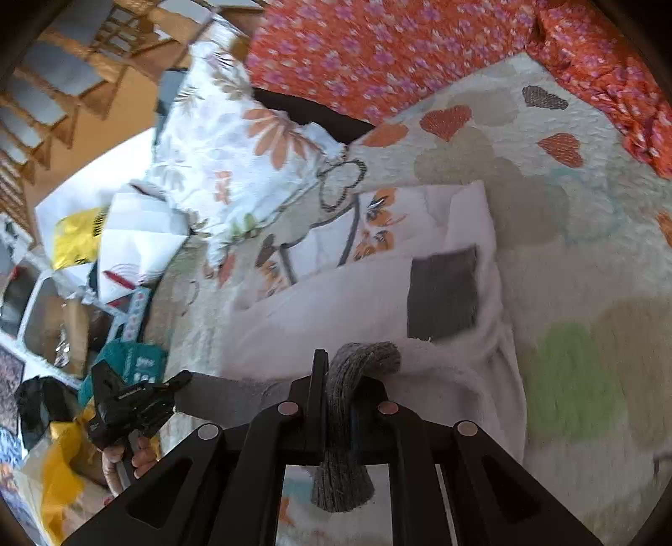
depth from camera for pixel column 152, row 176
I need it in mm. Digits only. 545
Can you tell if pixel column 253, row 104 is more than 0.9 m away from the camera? No
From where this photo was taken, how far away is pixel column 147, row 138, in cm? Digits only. 55.6
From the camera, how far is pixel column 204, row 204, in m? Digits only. 0.540
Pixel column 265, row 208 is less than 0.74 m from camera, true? Yes
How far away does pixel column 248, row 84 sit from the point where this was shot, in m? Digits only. 0.367
